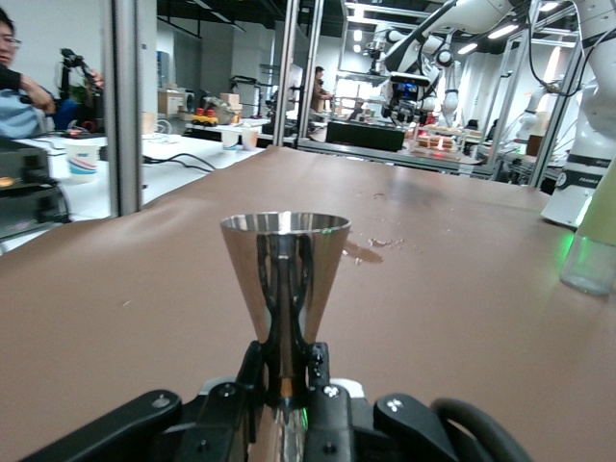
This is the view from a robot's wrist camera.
does the spot at pixel x=443, y=367 sit further than 60 cm away from the lens
Write 1 for yes and 0 for no.
0
Quick sanity check: the metal cup at pixel x=284, y=277 more than 5 cm out from the camera? Write 1 for yes and 0 for no.
1
For the spot at pixel x=306, y=278 and the spot at pixel x=311, y=185, which is farther from the camera?
The spot at pixel x=311, y=185.
Report the depth value at the spot at pixel x=268, y=167. Use centimetres.
Approx. 122.8 cm.
What's the depth to the spot at pixel x=255, y=384? Use centimetres.
Approx. 12.9 cm.
